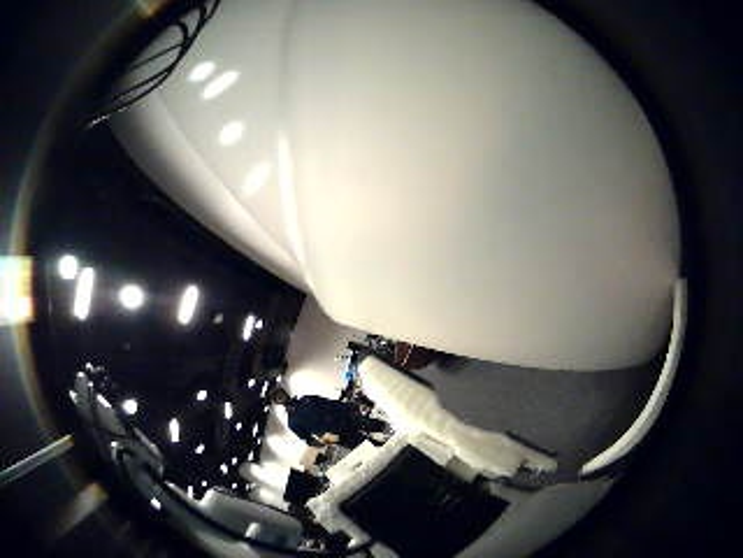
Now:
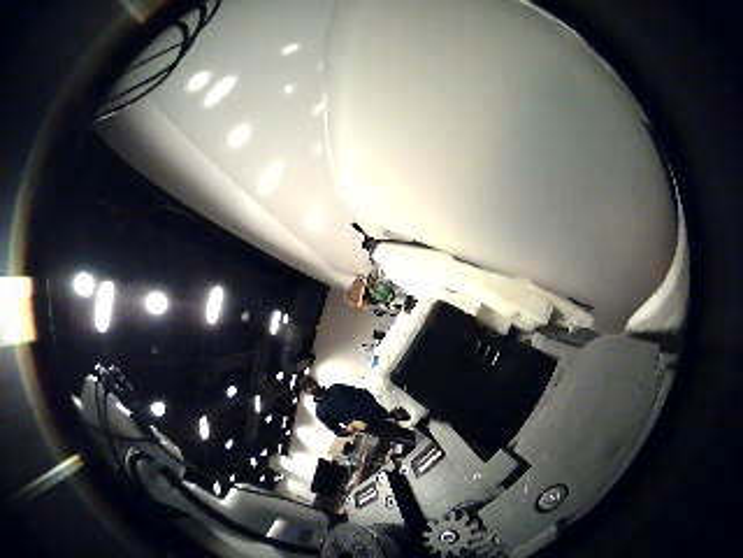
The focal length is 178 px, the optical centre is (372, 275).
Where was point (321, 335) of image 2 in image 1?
[295, 344]
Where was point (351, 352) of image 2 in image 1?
[326, 362]
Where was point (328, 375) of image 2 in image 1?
[301, 385]
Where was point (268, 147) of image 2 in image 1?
[257, 150]
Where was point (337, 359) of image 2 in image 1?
[311, 368]
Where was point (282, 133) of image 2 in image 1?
[273, 138]
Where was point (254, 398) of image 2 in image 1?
[224, 404]
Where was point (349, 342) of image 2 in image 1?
[324, 352]
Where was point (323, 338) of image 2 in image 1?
[297, 346]
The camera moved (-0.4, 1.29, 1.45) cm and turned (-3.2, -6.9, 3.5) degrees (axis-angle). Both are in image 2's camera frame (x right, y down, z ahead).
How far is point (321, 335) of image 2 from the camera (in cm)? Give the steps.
In image 1: (295, 344)
Lens distortion: small
Without the rotation = (295, 344) rotated by (3.2, 6.9, -3.5) degrees = (324, 334)
Shift in x = 324 − 321 = 3 px, too small to triangulate
Estimated depth ≈ 619.7 cm
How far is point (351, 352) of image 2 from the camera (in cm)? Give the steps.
In image 1: (326, 362)
Lens distortion: small
Without the rotation = (326, 362) rotated by (3.2, 6.9, -3.5) degrees = (354, 350)
Shift in x = 354 − 351 = 3 px, too small to triangulate
Estimated depth ≈ 577.6 cm
